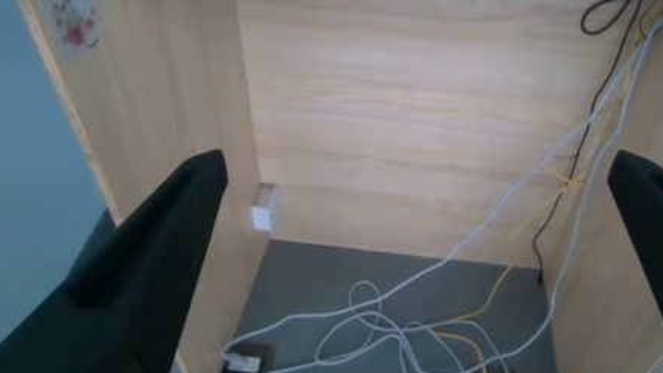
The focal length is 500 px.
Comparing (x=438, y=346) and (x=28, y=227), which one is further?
(x=28, y=227)

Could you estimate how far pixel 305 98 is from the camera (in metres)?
1.10

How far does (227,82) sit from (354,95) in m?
0.26

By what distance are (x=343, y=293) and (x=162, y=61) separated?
30.05 inches

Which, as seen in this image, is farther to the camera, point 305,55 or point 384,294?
point 384,294

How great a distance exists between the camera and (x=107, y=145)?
66.4 centimetres

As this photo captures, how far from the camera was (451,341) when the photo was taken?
47.22 inches

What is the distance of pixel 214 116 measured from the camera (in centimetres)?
96.2

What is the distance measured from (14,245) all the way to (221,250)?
774mm

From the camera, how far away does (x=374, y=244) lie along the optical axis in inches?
54.62

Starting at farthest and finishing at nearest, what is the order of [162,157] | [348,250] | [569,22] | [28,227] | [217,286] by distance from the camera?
[28,227] → [348,250] → [217,286] → [569,22] → [162,157]

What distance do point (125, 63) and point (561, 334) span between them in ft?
3.46

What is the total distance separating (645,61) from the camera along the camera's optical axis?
0.86m

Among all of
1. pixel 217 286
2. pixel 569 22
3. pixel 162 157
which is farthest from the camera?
pixel 217 286

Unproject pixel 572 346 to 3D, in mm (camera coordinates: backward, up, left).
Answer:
(-1069, -355, -536)

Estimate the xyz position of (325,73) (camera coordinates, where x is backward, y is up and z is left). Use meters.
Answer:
(-1.050, 0.233, 0.007)

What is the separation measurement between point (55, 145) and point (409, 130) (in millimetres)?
1251

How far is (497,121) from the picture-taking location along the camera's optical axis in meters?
1.05

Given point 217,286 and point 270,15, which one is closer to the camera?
point 270,15

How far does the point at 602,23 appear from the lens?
34.23 inches

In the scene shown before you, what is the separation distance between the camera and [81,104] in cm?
60.7

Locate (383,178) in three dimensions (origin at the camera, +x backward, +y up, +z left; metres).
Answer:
(-1.217, 0.019, -0.131)

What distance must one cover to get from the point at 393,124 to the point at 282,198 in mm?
381
